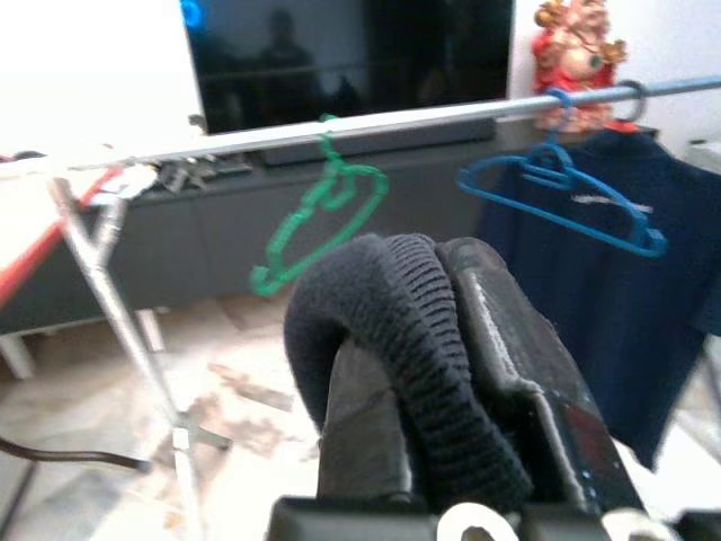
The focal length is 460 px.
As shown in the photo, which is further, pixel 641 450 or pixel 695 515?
pixel 641 450

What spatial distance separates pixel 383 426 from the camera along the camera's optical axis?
0.07 meters

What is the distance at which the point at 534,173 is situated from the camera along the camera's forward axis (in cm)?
62.3

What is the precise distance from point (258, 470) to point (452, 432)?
1.20 meters

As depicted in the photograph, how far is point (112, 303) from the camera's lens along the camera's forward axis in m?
0.74

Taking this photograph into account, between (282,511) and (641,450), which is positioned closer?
(282,511)

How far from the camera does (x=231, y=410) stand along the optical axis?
133.2 centimetres

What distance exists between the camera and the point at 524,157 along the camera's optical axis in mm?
613

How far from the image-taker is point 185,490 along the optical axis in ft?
3.51

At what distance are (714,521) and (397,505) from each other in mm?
39

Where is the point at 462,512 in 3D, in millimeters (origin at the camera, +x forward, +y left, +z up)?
(58, -13, -32)

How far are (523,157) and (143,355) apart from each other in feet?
2.36

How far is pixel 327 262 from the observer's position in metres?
0.08

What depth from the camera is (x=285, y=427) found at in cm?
126.2

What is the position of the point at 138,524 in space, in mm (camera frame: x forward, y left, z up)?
(1008, 495, -584)

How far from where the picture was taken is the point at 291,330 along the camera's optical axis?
0.291 feet

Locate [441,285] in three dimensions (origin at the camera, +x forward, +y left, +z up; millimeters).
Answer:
(68, -12, -3)

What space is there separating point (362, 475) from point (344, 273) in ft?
0.10

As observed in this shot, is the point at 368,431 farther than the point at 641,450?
No
